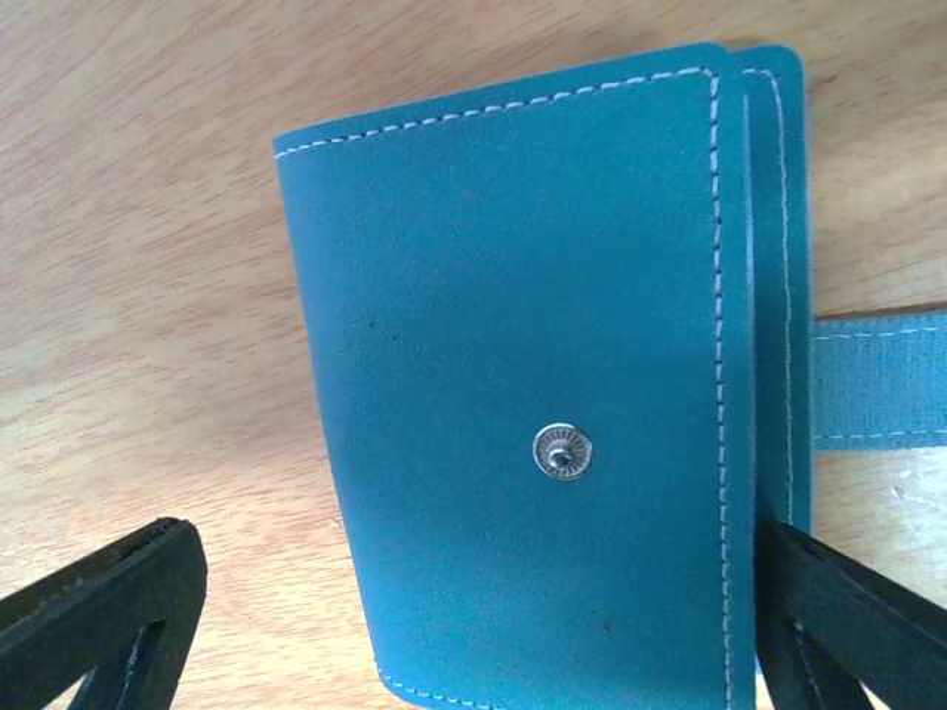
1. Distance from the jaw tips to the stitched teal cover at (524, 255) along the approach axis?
The stitched teal cover at (524, 255): 0.006 m.
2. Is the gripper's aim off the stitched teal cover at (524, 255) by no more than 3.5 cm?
No.
